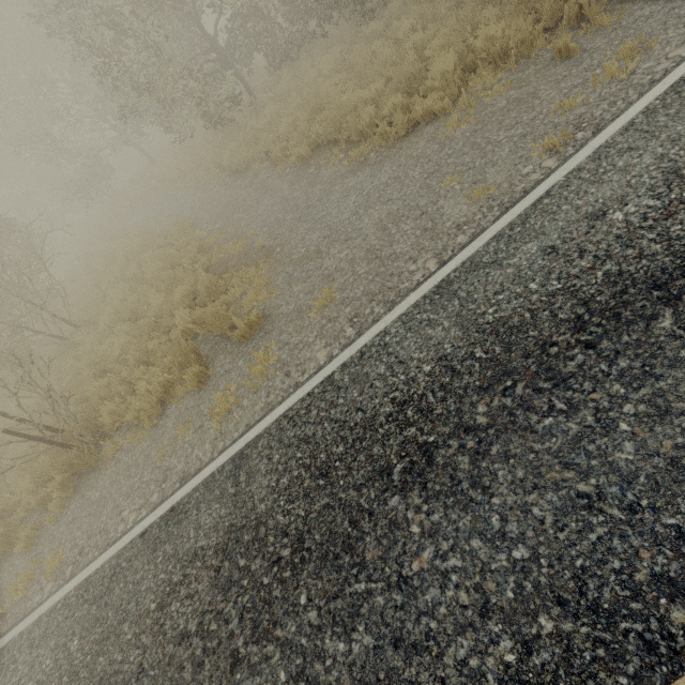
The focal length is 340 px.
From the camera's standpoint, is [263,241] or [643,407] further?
[263,241]

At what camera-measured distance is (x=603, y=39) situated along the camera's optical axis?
529 cm

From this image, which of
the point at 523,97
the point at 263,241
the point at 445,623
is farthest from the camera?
the point at 263,241

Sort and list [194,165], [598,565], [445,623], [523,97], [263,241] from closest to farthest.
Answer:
[598,565]
[445,623]
[523,97]
[263,241]
[194,165]

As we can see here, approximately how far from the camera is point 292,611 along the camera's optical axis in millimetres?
3047

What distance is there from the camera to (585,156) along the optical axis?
4.06m

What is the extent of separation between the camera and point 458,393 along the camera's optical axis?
3.30 meters

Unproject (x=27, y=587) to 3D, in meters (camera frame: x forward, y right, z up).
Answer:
(5.99, -5.51, -4.28)

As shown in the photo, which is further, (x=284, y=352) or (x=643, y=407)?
(x=284, y=352)

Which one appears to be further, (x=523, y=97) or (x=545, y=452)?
(x=523, y=97)

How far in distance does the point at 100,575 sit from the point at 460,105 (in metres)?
9.66

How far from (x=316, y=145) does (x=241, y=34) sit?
40.0 feet

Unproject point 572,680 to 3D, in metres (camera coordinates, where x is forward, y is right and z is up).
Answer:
(1.98, 1.32, -1.95)

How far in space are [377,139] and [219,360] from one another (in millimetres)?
6106

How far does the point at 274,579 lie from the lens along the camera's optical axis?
331cm

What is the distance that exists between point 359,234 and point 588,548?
5.24 metres

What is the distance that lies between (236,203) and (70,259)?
19.8 meters

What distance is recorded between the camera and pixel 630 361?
2.65 meters

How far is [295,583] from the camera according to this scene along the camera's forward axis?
3170 mm

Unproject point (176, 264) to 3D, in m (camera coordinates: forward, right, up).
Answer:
(10.30, -5.01, 2.33)

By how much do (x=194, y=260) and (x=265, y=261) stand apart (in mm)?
3504

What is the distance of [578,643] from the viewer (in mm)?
2035

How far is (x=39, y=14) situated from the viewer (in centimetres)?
1201
